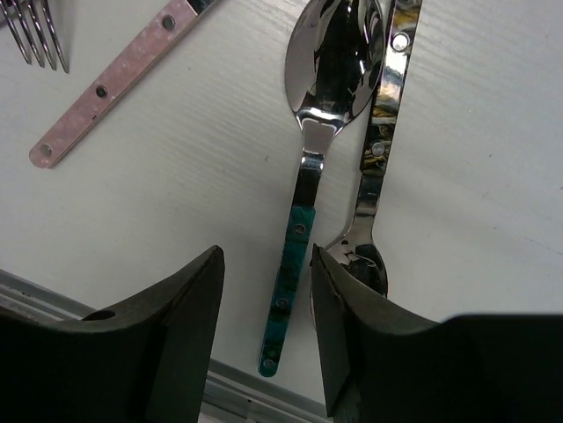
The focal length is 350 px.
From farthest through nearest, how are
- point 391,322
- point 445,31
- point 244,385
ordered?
point 244,385, point 445,31, point 391,322

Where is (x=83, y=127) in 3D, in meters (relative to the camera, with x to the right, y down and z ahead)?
(-0.101, -0.045, 0.173)

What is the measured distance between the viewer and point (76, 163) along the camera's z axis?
0.186m

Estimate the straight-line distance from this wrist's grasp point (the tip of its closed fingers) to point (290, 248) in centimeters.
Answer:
3.9

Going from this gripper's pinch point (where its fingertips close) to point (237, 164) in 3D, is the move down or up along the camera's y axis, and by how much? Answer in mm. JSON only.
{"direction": "up", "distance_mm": 44}

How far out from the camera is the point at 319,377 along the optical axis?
222 millimetres

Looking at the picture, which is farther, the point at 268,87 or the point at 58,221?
the point at 58,221

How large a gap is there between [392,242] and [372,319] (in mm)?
122

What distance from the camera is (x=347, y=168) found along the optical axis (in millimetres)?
176

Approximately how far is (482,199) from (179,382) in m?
0.165

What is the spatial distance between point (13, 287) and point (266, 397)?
0.178 metres

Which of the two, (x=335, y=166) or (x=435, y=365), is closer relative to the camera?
(x=435, y=365)

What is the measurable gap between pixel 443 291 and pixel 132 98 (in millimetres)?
197

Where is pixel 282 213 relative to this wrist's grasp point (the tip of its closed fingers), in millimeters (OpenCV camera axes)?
(7, -18, 37)

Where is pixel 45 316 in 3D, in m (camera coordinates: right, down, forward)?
(-0.153, 0.065, 0.220)

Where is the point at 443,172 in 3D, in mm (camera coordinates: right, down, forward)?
(82, -22, 173)

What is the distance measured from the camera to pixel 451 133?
166 millimetres

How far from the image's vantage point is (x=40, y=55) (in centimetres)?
16.8

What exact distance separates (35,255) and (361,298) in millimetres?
207

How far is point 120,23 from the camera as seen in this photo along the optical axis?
0.161 metres

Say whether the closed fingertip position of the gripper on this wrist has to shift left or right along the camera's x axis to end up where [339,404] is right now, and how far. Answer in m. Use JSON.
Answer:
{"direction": "right", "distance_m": 0.021}

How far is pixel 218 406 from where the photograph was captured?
23.7 cm

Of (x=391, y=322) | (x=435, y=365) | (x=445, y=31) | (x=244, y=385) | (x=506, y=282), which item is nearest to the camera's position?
(x=435, y=365)

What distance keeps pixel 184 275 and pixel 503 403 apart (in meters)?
0.092

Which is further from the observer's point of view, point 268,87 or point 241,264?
point 241,264

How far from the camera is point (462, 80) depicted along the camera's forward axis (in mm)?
158

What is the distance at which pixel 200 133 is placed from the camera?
17.5 centimetres
